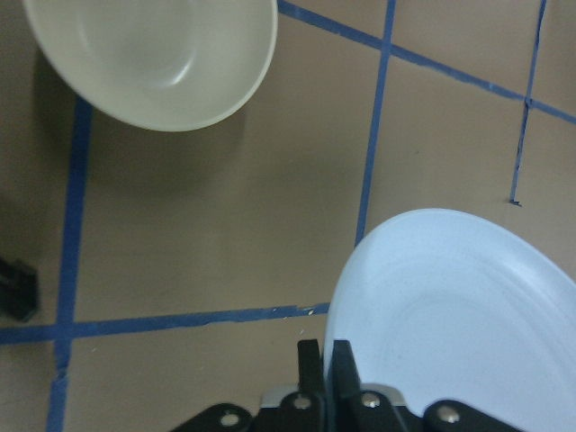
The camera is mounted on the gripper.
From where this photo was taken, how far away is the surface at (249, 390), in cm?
About 34.5 cm.
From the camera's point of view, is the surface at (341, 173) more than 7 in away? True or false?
True.
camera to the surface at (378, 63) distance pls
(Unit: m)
About 0.377 m.
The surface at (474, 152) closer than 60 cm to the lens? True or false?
True.
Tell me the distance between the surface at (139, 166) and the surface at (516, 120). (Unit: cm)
About 44.6 cm.
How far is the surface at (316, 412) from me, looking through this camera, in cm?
About 10.9 cm.
